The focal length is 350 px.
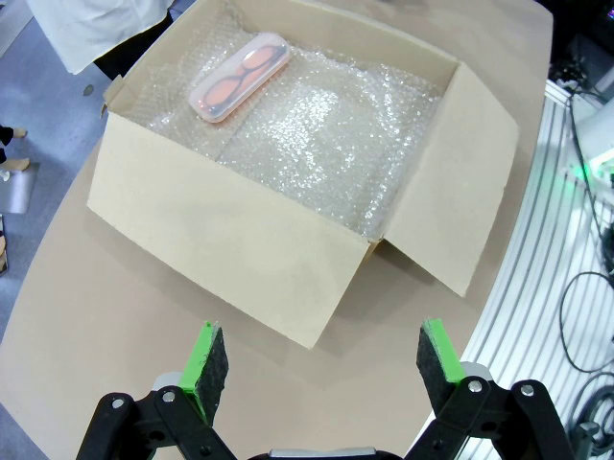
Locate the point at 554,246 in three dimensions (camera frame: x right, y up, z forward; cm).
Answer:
(45.9, -2.2, 53.3)

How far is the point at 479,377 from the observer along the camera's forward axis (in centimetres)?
9.1

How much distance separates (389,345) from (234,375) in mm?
185

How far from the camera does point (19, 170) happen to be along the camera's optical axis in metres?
1.523

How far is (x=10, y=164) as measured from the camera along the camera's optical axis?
1.485 meters

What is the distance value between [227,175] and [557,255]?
587 millimetres

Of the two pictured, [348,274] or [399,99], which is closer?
[348,274]

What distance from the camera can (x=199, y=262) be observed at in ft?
1.169

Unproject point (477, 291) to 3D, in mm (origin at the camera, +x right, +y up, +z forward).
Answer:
(211, -70, 391)

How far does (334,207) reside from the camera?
413 millimetres

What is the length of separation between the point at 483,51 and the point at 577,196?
352 mm

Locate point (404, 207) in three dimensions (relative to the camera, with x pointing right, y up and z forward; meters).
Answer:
(0.088, 0.025, 0.305)

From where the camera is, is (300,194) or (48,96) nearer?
(300,194)

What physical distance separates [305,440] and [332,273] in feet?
0.692

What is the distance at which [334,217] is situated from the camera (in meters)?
0.410

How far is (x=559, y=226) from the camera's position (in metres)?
0.542

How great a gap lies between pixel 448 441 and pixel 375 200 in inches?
13.96

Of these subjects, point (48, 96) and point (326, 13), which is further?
point (48, 96)

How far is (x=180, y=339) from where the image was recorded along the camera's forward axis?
39.4 cm

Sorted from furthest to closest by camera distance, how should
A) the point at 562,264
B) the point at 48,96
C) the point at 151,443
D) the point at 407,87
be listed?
the point at 48,96 → the point at 562,264 → the point at 407,87 → the point at 151,443

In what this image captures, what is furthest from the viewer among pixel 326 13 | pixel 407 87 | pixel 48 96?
pixel 48 96

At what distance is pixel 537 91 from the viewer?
0.454 metres

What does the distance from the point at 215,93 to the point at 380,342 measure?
38.4 cm
